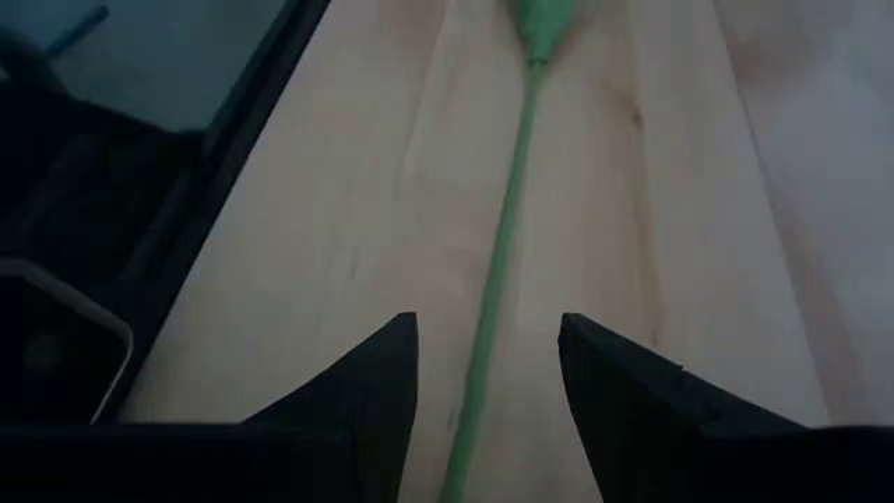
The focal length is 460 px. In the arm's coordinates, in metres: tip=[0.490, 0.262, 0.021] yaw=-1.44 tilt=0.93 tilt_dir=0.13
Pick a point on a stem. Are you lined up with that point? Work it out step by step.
Stem: pixel (493, 315)
Going straight down, the gripper lands at: (487, 365)
Error right in the picture ≈ 0.002 m
Error up in the picture ≈ 0.016 m
Picture right, in the arm's axes = (cos(yaw), sin(yaw)) = (cos(-1.44), sin(-1.44)) = (0.130, -0.991)
Picture up, in the arm's axes = (-sin(yaw), cos(yaw)) = (0.991, 0.130)
Move = error right × picture right + error up × picture up = 0.002 × (0.130, -0.991) + 0.016 × (0.991, 0.130) = (0.016, 0.000) m
New position = tip + move = (0.490, 0.262) + (0.016, 0.000) = (0.506, 0.262) m
Length of the move = √(0.016² + 0.000²) = 0.016 m
Lined up (within 0.02 m)? 0.016 < 0.02, so yes
